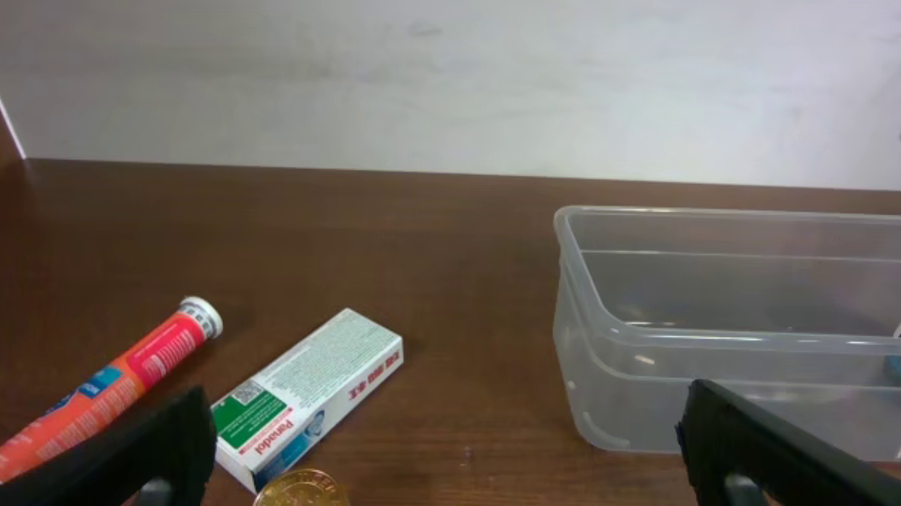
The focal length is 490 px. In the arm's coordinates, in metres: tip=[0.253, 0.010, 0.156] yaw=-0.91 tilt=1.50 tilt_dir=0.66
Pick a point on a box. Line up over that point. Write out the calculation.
Box: pixel (280, 411)
Where the gripper would land: below the image
Error right in the image ≈ -0.088 m
Error up in the image ≈ 0.118 m
Image right, in the arm's axes = (cos(yaw), sin(yaw)) = (cos(-0.91), sin(-0.91)) = (0.614, -0.790)
Image up, in the arm's axes = (-sin(yaw), cos(yaw)) = (0.790, 0.614)
Move = error right · image right + error up · image up = -0.088 · (0.614, -0.790) + 0.118 · (0.790, 0.614) = (0.039, 0.142) m
Target = tip + move = (0.253, 0.010) + (0.039, 0.142) = (0.292, 0.152) m
Length of the move = √(0.039² + 0.142²) = 0.147 m
Lined up before moving (within 0.02 m)? 0.147 ≥ 0.02, so no
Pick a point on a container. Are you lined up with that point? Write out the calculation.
Container: pixel (752, 299)
Where the gripper would land: below the image
Error right in the image ≈ 0.233 m
Error up in the image ≈ 0.226 m
Image right, in the arm's axes = (cos(yaw), sin(yaw)) = (cos(-0.91), sin(-0.91)) = (0.614, -0.790)
Image up, in the arm's axes = (-sin(yaw), cos(yaw)) = (0.790, 0.614)
Move = error right · image right + error up · image up = 0.233 · (0.614, -0.790) + 0.226 · (0.790, 0.614) = (0.322, -0.045) m
Target = tip + move = (0.253, 0.010) + (0.322, -0.045) = (0.575, -0.035) m
Length of the move = √(0.322² + (-0.045)²) = 0.325 m
Lined up (within 0.02 m)? 0.325 ≥ 0.02, so no
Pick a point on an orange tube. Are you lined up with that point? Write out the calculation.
Orange tube: pixel (103, 396)
Where the gripper would land: below the image
Error right in the image ≈ -0.193 m
Error up in the image ≈ 0.127 m
Image right, in the arm's axes = (cos(yaw), sin(yaw)) = (cos(-0.91), sin(-0.91)) = (0.614, -0.790)
Image up, in the arm's axes = (-sin(yaw), cos(yaw)) = (0.790, 0.614)
Move = error right · image right + error up · image up = -0.193 · (0.614, -0.790) + 0.127 · (0.790, 0.614) = (-0.018, 0.230) m
Target = tip + move = (0.253, 0.010) + (-0.018, 0.230) = (0.235, 0.240) m
Length of the move = √((-0.018)² + 0.230²) = 0.231 m
Lined up (within 0.02 m)? 0.231 ≥ 0.02, so no
